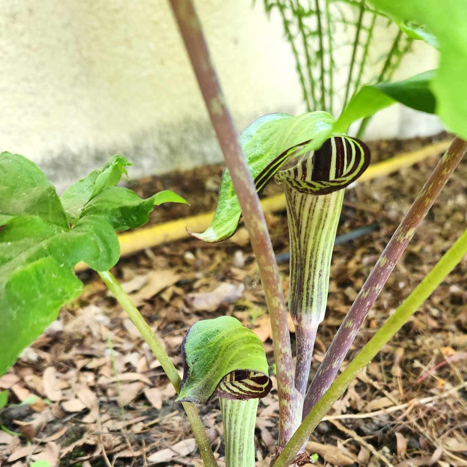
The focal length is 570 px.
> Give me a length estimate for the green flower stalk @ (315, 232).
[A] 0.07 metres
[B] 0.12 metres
[B]
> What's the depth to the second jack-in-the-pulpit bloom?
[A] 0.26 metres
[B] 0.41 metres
[A]
